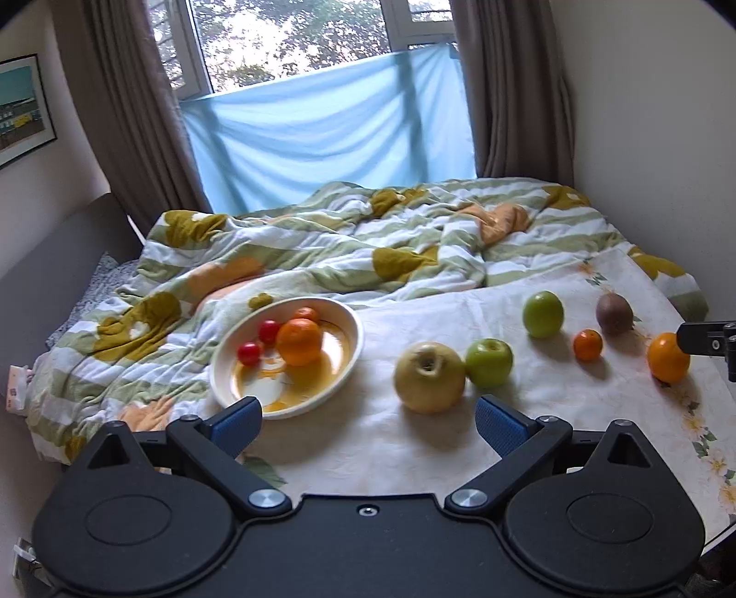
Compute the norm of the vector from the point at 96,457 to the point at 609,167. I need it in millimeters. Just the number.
1386
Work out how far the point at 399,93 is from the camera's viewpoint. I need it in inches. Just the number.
48.7
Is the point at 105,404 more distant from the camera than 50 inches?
no
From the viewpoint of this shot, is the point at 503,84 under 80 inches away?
yes
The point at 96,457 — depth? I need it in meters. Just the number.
0.067
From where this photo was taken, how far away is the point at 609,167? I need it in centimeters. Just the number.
90.5
